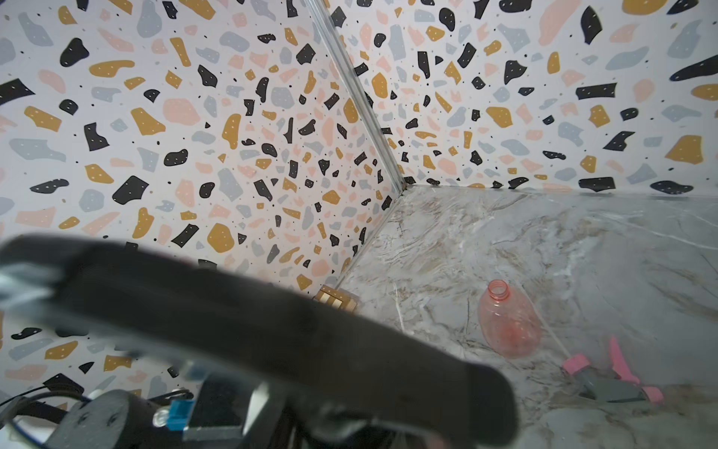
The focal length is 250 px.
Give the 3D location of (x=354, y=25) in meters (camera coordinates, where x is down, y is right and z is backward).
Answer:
(-0.465, 0.002, -0.636)

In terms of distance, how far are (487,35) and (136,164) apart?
720mm

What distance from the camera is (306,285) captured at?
0.76 meters

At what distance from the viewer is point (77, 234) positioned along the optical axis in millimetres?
450

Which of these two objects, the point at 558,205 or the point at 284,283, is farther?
the point at 284,283

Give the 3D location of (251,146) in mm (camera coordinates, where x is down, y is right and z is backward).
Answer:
(-175, -251, -618)

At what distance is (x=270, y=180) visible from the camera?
0.66 metres

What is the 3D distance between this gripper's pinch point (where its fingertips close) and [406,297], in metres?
0.52

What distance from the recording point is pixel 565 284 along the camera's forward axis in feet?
1.45

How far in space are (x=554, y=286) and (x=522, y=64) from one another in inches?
15.48

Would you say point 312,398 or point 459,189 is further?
point 459,189

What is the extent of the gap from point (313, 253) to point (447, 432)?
71.9cm

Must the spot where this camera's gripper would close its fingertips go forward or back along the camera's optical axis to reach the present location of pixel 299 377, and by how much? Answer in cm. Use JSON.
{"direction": "back", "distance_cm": 2.9}

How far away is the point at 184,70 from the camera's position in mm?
519

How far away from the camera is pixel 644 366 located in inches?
13.09

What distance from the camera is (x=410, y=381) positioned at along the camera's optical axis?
7.0 centimetres

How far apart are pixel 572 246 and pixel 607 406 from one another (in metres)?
0.26

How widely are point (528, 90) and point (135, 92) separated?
0.77 m

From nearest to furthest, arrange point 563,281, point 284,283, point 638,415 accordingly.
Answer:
point 638,415
point 563,281
point 284,283

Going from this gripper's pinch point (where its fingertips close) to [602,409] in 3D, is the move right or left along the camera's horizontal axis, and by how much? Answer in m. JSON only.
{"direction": "right", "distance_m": 0.322}

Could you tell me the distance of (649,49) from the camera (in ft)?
1.24

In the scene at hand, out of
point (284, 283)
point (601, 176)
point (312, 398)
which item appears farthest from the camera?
point (284, 283)

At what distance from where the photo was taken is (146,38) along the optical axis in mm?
478

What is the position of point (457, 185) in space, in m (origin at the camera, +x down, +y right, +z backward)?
(-0.110, 0.323, -0.786)

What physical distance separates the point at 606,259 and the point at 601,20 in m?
0.36

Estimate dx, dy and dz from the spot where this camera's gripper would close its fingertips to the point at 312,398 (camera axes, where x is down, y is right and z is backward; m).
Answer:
(-0.008, -0.011, 0.029)
